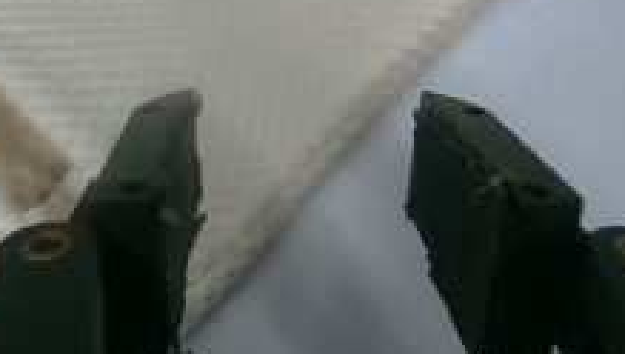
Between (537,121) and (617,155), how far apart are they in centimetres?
2.1

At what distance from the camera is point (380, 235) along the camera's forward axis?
15.2cm

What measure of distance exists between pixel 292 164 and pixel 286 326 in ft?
0.12

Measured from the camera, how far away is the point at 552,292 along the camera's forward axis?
0.08 m

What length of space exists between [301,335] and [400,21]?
0.280 ft

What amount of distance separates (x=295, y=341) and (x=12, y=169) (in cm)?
7.6

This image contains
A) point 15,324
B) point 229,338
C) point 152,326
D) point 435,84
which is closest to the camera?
point 15,324

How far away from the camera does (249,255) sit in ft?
0.47

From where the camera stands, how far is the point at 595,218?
160 mm

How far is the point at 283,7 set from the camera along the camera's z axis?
0.16 meters

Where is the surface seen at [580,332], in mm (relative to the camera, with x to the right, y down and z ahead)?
(29, 17, 74)

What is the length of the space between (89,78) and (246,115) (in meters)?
0.04

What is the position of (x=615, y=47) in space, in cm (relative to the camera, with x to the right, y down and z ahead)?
(8.3, -3.6, 17.7)

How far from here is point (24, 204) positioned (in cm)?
13.1

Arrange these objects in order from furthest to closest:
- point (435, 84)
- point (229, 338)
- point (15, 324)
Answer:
point (435, 84), point (229, 338), point (15, 324)

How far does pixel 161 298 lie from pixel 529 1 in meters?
0.14

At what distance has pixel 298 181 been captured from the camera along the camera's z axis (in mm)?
149

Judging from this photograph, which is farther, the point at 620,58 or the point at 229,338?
the point at 620,58

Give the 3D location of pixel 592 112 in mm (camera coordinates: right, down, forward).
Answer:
(72, -17, 170)

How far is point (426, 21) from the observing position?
0.17 meters

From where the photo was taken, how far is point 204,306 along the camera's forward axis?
13.8cm

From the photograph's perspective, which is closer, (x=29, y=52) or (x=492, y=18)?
(x=29, y=52)

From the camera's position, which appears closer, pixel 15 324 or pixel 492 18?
pixel 15 324
